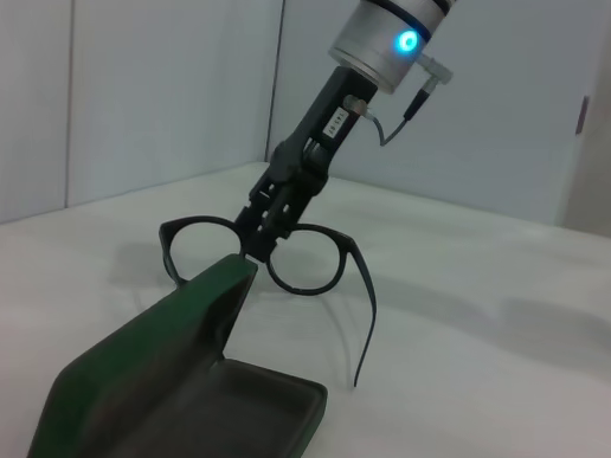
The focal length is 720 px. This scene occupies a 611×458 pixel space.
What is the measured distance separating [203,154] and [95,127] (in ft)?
0.673

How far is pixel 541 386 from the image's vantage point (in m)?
0.465

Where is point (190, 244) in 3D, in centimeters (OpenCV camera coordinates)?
(-10.2, 1.4, 63.2)

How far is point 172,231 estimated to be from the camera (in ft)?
1.664

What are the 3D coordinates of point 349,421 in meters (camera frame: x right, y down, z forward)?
(0.024, 0.104, 0.391)

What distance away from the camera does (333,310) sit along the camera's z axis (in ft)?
1.752

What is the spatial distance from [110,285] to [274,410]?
216 mm

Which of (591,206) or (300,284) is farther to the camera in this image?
(591,206)

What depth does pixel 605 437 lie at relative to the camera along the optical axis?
1.362ft

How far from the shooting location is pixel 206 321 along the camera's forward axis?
33.9cm

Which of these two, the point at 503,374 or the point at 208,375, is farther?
the point at 503,374

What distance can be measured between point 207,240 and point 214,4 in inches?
12.21

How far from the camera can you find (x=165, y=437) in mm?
321

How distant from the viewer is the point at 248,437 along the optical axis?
332mm

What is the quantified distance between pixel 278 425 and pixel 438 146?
2.034ft

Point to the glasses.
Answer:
(308, 259)

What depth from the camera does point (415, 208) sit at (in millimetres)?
867

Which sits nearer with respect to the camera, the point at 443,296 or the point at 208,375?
the point at 208,375
